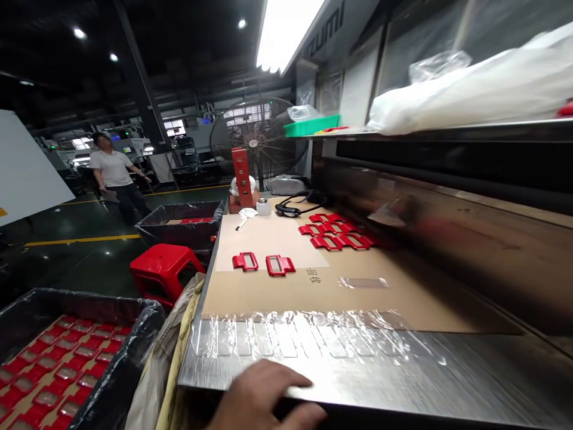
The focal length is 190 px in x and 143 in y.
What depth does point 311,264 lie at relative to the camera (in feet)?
1.973

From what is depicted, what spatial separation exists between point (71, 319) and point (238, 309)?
96.9cm

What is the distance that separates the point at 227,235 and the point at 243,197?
0.947ft

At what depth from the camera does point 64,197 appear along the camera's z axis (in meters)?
1.146

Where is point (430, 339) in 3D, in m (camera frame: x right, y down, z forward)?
(0.225, 0.281, 0.437)

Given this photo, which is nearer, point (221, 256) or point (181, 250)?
point (221, 256)

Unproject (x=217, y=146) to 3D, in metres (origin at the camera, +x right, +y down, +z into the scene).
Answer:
(-1.457, -1.982, 3.850)

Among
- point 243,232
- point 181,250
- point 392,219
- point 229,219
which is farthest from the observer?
point 181,250

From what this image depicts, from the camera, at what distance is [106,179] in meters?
1.904

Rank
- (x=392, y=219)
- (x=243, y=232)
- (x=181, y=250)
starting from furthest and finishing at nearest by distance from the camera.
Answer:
1. (x=181, y=250)
2. (x=243, y=232)
3. (x=392, y=219)

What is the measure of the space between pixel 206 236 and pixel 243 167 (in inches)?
25.94

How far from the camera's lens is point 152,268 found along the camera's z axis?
2.885ft

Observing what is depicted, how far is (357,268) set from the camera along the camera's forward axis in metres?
0.606

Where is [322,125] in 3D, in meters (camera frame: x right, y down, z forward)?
(0.127, -0.476, 0.859)

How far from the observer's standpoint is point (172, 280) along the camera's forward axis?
921 mm

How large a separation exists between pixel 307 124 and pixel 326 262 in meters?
0.704

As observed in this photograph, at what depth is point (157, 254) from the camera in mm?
1043

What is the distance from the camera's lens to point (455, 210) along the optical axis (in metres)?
0.548

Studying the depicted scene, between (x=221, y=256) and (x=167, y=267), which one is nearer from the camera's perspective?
(x=221, y=256)

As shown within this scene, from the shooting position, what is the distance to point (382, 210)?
0.666m

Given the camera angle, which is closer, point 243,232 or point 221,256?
point 221,256

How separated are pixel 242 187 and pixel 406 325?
0.736m

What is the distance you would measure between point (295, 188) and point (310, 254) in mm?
629
